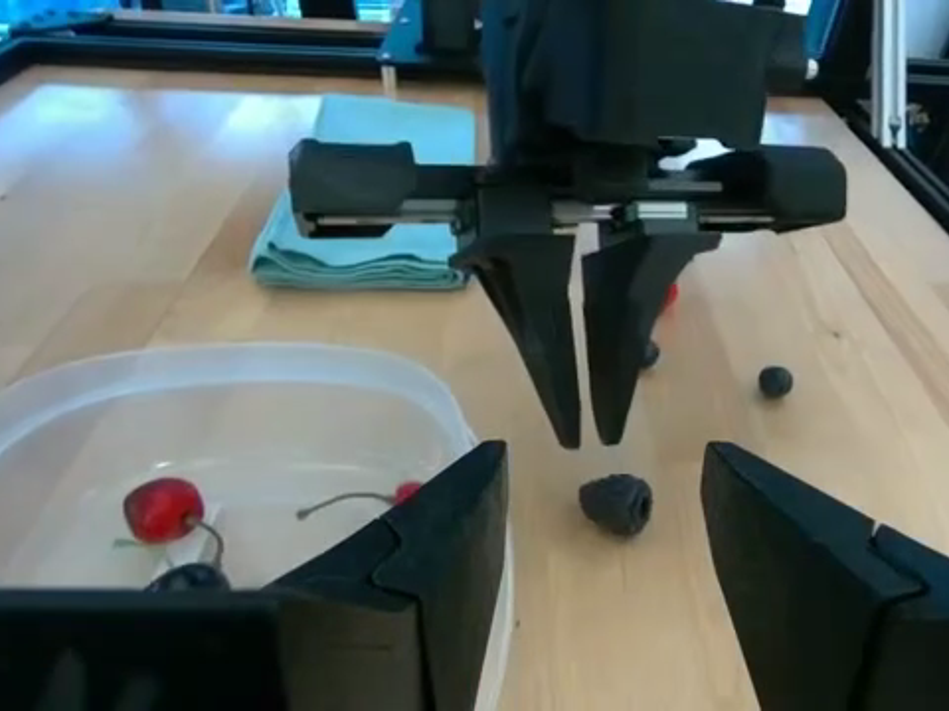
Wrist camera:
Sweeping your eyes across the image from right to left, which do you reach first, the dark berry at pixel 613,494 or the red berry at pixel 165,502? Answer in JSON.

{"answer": "the dark berry"}

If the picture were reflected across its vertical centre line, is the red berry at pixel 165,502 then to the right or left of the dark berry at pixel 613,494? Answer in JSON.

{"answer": "right"}

